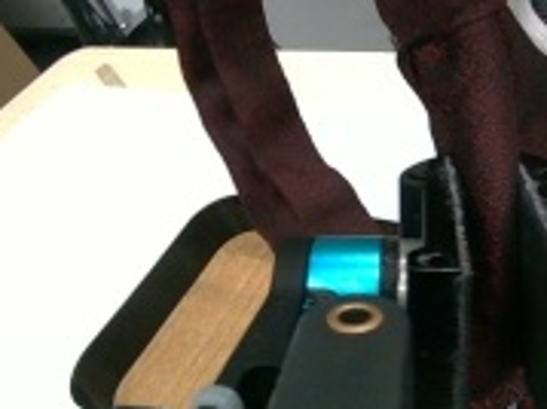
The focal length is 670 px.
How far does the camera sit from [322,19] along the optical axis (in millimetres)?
1817

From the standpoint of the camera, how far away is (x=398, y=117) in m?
0.32

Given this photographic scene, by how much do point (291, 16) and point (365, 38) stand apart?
1.062ft

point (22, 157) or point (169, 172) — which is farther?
point (22, 157)

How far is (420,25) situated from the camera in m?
0.09

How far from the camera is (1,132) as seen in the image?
539mm

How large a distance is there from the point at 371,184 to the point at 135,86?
0.25 m

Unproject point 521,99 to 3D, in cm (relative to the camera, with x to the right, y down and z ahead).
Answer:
(4.1, -1.8, 10.5)

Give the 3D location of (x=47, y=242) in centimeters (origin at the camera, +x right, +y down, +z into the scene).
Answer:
(-11.6, 2.0, 38.3)

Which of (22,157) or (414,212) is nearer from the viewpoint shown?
(414,212)

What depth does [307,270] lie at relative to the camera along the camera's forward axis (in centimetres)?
8.4

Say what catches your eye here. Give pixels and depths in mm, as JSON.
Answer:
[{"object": "dark red necktie", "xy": [438, 7], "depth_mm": 88}]

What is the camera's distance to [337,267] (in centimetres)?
8.3

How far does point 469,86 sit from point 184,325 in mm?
204

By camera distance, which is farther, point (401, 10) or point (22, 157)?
point (22, 157)

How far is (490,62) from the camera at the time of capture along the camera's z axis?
0.09m

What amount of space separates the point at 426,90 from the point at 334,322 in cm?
4.2

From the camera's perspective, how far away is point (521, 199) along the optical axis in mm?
92
